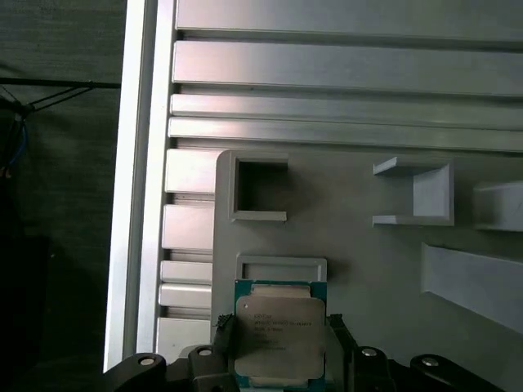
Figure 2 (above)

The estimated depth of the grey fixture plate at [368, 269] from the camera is 21.8 centimetres.
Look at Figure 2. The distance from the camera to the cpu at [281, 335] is 15.2 centimetres.
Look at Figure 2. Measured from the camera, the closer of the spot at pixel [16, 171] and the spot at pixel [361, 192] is the spot at pixel [361, 192].
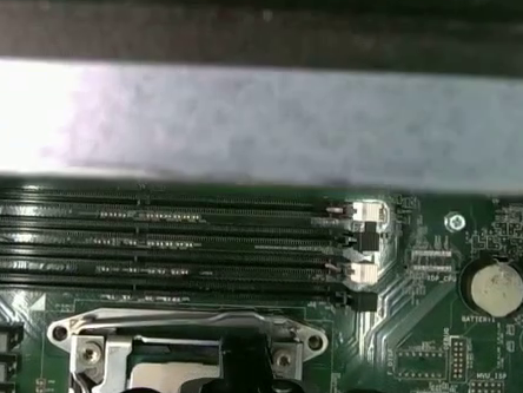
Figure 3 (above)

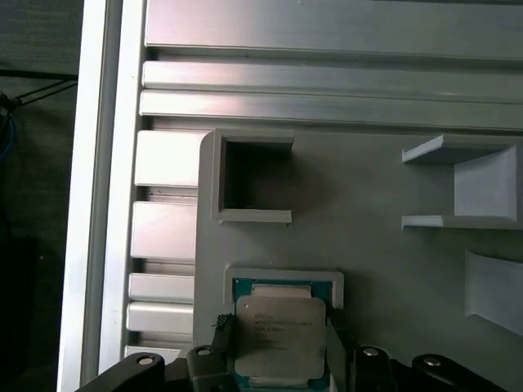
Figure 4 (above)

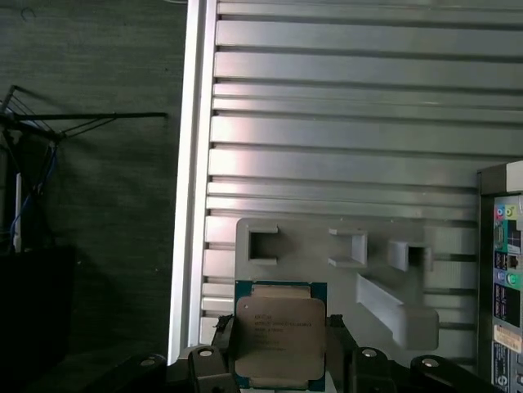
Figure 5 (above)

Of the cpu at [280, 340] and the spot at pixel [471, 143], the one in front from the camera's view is the cpu at [280, 340].
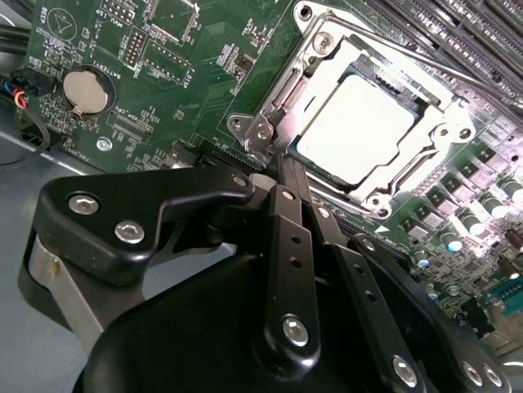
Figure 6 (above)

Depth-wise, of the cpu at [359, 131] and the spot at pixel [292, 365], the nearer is the spot at pixel [292, 365].
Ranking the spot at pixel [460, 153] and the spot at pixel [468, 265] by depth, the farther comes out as the spot at pixel [468, 265].
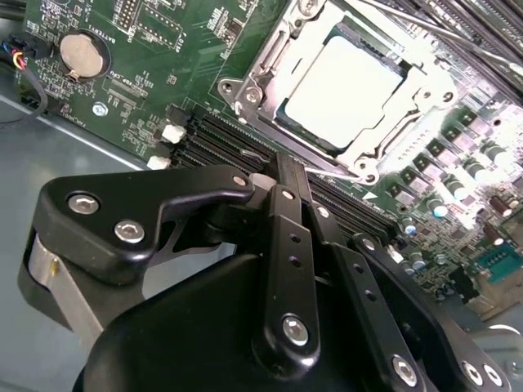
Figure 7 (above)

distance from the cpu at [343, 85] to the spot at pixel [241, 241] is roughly 8.9 centimetres
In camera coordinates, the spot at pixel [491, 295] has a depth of 20.8 centimetres.
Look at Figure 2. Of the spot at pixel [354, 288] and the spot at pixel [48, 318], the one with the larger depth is the spot at pixel [48, 318].
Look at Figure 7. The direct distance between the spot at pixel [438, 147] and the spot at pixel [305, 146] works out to 7.1 centimetres.
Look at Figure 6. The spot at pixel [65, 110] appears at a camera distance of 15.8 centimetres.
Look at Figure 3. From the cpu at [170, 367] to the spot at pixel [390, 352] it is 8.2 centimetres.
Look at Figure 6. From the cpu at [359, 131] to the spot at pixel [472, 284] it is 14.0 centimetres.
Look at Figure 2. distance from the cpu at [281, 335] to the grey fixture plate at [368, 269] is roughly 9.2 centimetres
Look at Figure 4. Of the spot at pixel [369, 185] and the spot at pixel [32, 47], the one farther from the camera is the spot at pixel [32, 47].
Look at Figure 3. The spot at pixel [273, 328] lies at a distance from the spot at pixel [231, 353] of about 3.8 centimetres.
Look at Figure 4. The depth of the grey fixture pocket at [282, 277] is 15.7 centimetres.
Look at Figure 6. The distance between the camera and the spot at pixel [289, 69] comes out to 13.8 centimetres.
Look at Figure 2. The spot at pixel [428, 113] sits 22.9 centimetres from the camera.
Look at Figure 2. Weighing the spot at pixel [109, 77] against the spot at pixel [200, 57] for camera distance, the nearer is the spot at pixel [200, 57].
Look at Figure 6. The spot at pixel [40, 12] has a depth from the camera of 13.5 centimetres.
